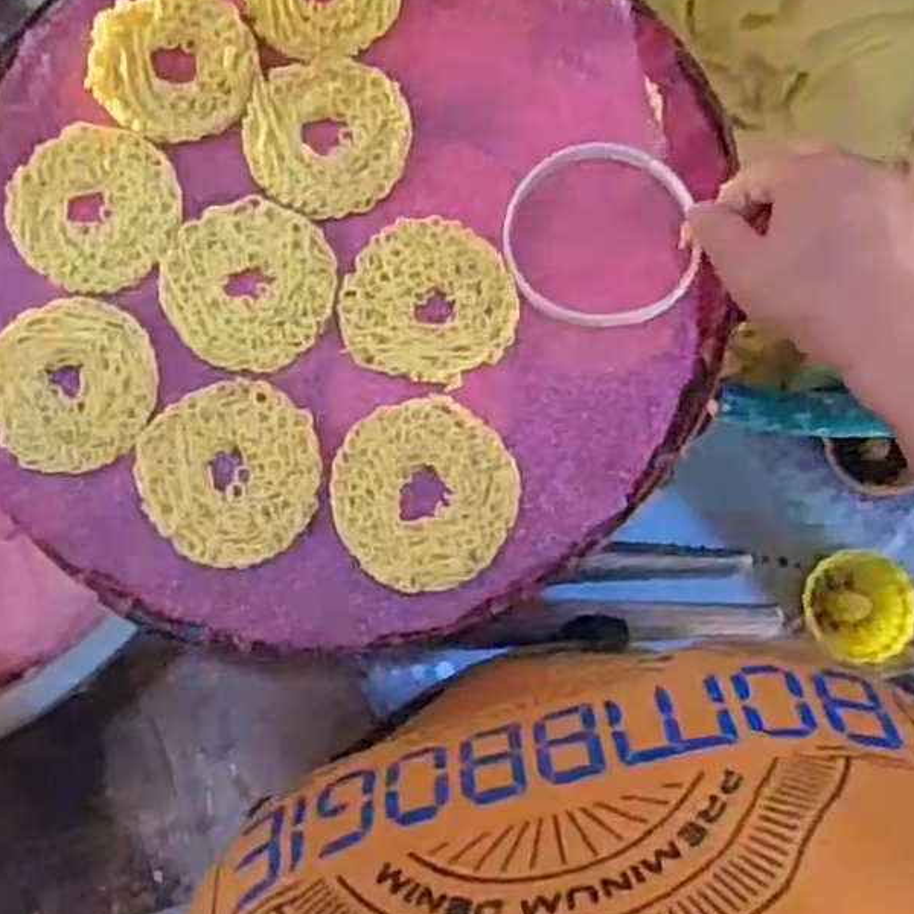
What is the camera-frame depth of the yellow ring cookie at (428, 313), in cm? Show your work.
Edge pixels: (337, 304), (520, 304)
Physical size across the line of sight ≈ 8.3 cm
Size in the image = 520 - 337 = 183 px
Focal length ≈ 1020 px
Depth = focal length · physical size / size in the image = 1020 · 8.3 / 183 = 46.3 cm
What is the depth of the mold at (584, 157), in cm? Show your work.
Edge pixels: (502, 252), (698, 252)
Physical size across the line of sight ≈ 9.0 cm
Size in the image = 698 - 502 = 196 px
Depth = focal length · physical size / size in the image = 1020 · 9.0 / 196 = 46.8 cm
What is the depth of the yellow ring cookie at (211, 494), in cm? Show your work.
Edge pixels: (132, 469), (322, 469)
Physical size across the line of sight ≈ 8.5 cm
Size in the image = 322 - 132 = 190 px
Depth = focal length · physical size / size in the image = 1020 · 8.5 / 190 = 45.6 cm
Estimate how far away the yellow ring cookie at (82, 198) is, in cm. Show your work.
Edge pixels: (3, 208), (183, 208)
Physical size across the line of sight ≈ 8.5 cm
Size in the image = 183 - 3 = 180 px
Depth = focal length · physical size / size in the image = 1020 · 8.5 / 180 = 48.2 cm
